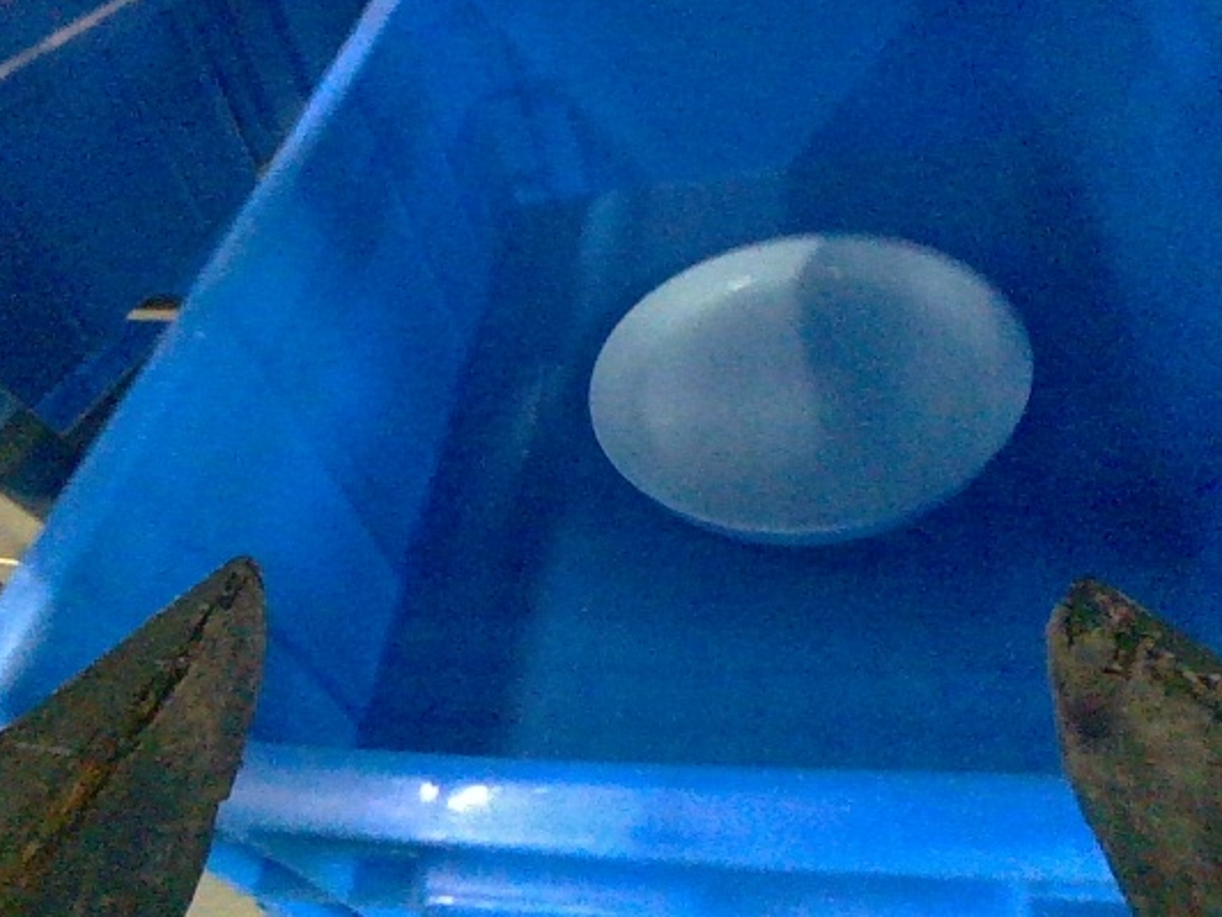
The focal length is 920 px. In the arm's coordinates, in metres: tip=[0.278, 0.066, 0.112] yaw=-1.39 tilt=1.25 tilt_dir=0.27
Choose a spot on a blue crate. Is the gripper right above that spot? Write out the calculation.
Blue crate: pixel (550, 697)
Where the gripper would land: (730, 789)
Error right in the picture ~ -0.081 m
Error up in the picture ~ 0.092 m
Picture right, in the arm's axes = (cos(yaw), sin(yaw)) = (cos(-1.39), sin(-1.39)) = (0.180, -0.984)
Picture up, in the arm's axes = (-sin(yaw), cos(yaw)) = (0.984, 0.180)
Move = error right * picture right + error up * picture up = -0.081 * (0.180, -0.984) + 0.092 * (0.984, 0.180) = (0.076, 0.096) m
New position = tip + move = (0.278, 0.066) + (0.076, 0.096) = (0.354, 0.162) m
Distance to move = sqrt(0.076**2 + 0.096**2) = 0.122 m
Lined up (within 0.02 m)? 0.122 >= 0.02, so no
